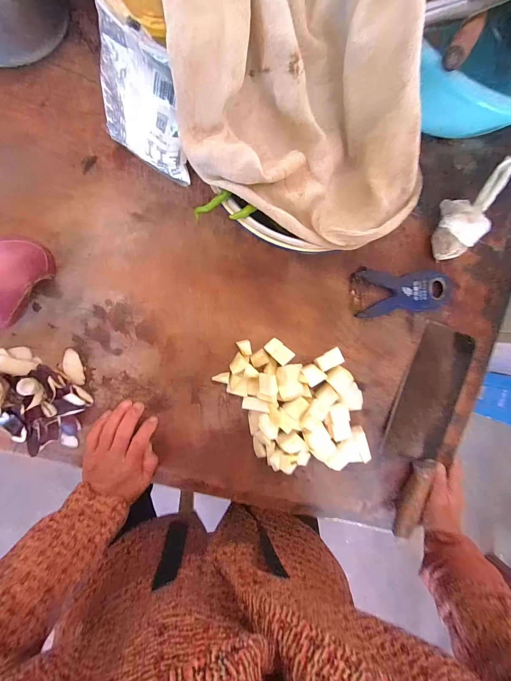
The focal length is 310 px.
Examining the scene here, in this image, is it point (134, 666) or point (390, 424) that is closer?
point (134, 666)

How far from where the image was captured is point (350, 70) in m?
0.313

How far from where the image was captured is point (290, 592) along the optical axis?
28.9cm

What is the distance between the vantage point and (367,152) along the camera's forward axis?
33.9cm

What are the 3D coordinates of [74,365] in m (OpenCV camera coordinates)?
(-0.237, 0.032, 0.400)

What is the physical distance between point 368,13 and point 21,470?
128.8cm

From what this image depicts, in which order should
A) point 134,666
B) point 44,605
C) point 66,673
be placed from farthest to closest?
point 44,605 > point 66,673 > point 134,666

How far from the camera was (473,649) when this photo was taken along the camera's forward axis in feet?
1.163

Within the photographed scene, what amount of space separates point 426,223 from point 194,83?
1.170ft

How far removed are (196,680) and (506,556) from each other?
1694mm

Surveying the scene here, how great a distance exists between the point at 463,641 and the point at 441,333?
1.249ft

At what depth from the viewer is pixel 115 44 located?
26.9 centimetres

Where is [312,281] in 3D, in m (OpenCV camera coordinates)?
(0.078, -0.081, 0.424)

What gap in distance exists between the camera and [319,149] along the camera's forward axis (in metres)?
0.329

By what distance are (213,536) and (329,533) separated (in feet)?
2.857

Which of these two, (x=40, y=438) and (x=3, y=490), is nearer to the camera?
(x=40, y=438)

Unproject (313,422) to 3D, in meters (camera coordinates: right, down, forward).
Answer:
(0.077, 0.109, 0.407)

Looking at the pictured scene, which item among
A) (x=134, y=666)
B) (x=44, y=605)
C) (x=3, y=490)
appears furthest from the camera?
(x=3, y=490)

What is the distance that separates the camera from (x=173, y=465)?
0.427 metres

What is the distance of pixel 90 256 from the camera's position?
38.4 cm

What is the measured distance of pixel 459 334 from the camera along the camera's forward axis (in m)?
0.452

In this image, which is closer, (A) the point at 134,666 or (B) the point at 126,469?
(A) the point at 134,666

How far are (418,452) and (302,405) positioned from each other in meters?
0.199
